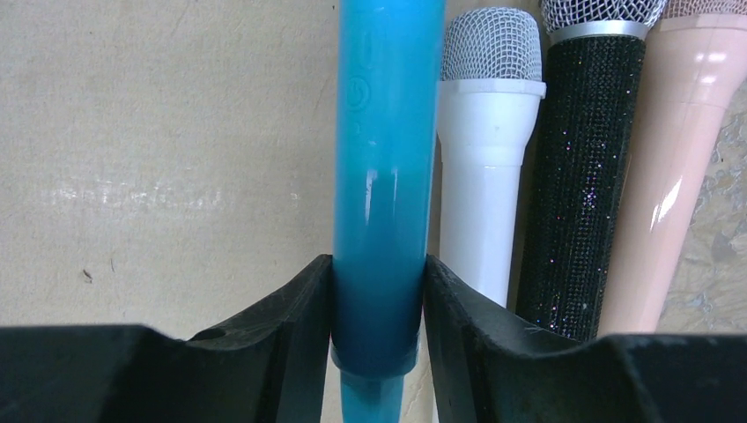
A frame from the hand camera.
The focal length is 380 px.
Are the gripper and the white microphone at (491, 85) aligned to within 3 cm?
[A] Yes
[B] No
[B] No
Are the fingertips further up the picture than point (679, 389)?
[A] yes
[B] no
[A] yes
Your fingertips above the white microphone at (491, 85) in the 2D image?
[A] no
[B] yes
[A] no
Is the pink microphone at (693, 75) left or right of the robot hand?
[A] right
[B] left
[A] right
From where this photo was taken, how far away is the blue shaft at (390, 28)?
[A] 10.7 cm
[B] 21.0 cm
[A] 10.7 cm
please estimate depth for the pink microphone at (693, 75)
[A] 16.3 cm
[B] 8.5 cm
[A] 16.3 cm
